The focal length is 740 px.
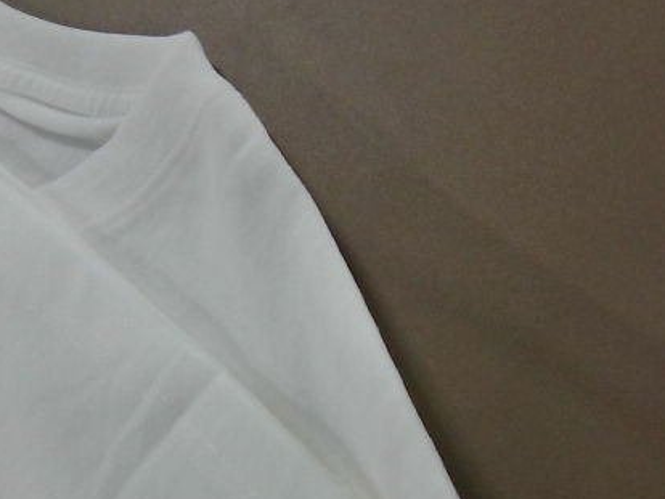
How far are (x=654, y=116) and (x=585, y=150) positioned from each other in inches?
0.81

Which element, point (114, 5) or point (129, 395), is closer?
point (129, 395)

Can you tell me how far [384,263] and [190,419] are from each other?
0.226 feet

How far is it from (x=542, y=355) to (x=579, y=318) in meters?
0.014

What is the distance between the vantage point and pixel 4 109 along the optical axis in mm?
246

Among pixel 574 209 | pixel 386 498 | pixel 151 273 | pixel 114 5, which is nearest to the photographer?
pixel 386 498

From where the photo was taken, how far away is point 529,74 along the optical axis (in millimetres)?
211

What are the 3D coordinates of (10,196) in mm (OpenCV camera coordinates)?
(-101, -16, 240)

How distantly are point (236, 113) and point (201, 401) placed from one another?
8.6cm

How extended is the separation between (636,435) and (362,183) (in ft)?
0.331

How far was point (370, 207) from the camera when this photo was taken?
0.700ft

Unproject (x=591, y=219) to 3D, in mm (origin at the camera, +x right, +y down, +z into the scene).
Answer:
(70, -8, 198)

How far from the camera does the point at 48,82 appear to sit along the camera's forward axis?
9.56 inches

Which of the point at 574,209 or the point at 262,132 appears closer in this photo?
the point at 574,209

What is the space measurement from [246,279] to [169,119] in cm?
5.7

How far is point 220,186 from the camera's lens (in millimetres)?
223

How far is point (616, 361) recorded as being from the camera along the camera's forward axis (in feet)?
0.617

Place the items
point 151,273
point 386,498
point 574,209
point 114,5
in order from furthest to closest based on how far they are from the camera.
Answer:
point 114,5
point 151,273
point 574,209
point 386,498

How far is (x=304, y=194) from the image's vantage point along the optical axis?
0.711ft

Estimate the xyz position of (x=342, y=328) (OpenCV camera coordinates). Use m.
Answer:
(0.003, 0.021, 0.195)

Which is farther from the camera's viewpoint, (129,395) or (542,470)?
(129,395)

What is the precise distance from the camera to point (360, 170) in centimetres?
21.7

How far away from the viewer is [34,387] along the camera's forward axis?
0.734ft
